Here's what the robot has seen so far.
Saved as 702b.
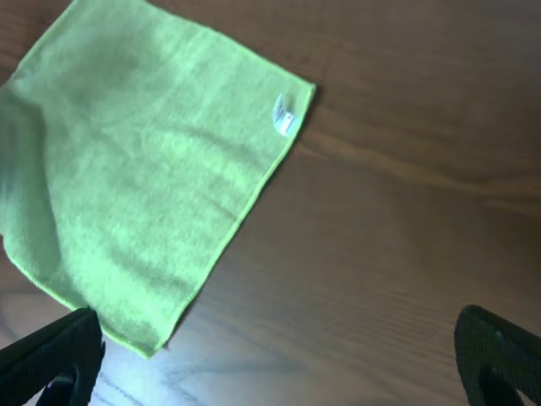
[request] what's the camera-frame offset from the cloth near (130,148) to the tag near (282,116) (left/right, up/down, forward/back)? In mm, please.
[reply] 150 mm right, 29 mm up and 8 mm back.
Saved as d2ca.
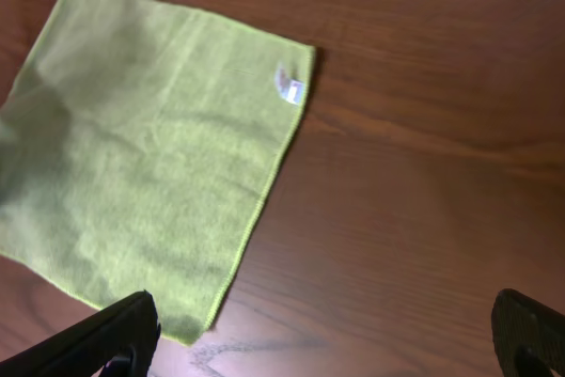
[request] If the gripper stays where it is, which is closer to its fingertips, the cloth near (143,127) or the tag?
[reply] The tag.
